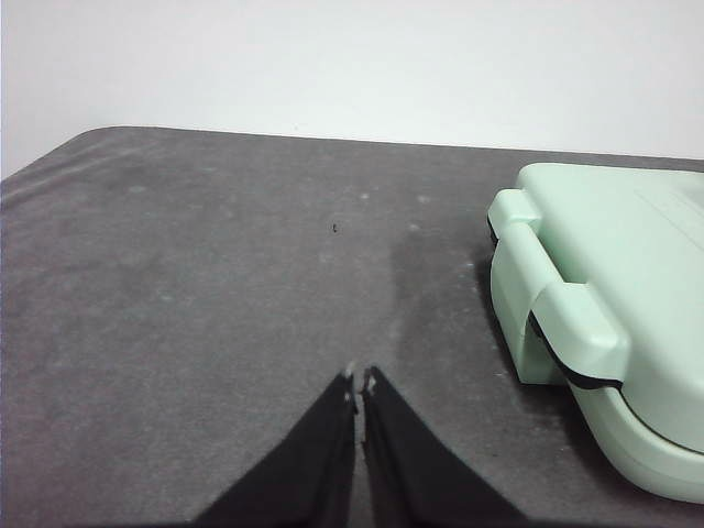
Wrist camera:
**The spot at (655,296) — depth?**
23.5 centimetres

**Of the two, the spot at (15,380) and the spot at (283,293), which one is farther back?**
the spot at (283,293)

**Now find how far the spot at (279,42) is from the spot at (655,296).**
56.6 centimetres

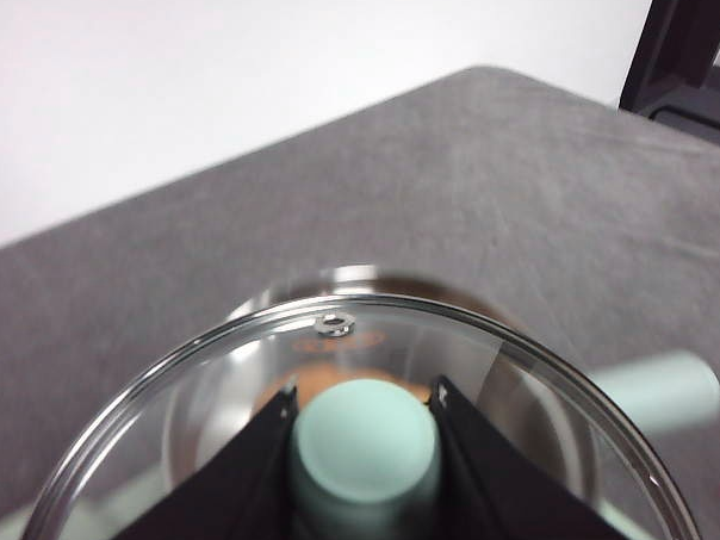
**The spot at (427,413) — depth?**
10.4 centimetres

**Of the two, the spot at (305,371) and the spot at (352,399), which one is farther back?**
the spot at (305,371)

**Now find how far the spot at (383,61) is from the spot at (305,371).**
62.4 centimetres

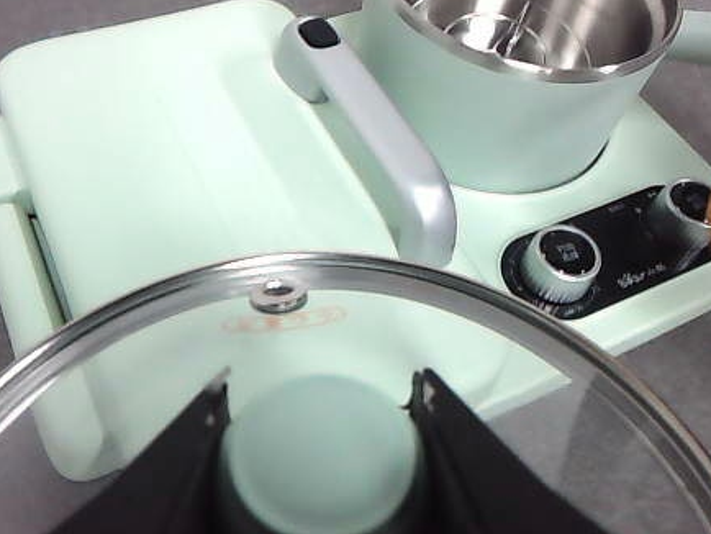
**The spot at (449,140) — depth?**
37.3 centimetres

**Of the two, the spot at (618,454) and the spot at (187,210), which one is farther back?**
the spot at (187,210)

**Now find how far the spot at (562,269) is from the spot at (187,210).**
17.5 centimetres

